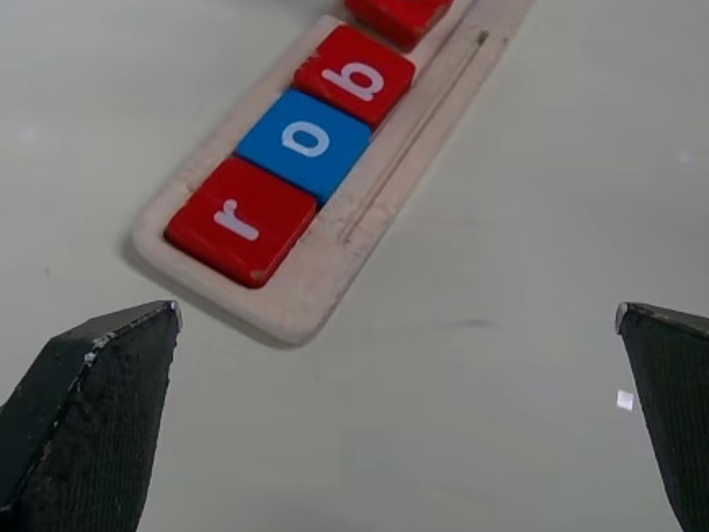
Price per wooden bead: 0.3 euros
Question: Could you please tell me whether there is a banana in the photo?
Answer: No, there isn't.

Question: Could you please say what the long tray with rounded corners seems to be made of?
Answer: Light-coloured wood

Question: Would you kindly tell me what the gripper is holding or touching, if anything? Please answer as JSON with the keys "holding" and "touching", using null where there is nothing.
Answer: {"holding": null, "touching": null}

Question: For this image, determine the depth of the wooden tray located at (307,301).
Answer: The wooden tray located at (307,301) sits about 17 centimeters away.

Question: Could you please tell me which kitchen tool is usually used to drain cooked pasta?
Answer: A colander

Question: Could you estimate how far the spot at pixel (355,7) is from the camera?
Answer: That's 22 centimeters.

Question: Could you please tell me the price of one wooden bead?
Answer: 0.3 euros

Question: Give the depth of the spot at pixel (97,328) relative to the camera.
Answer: It's roughly 8 centimeters from the lens.

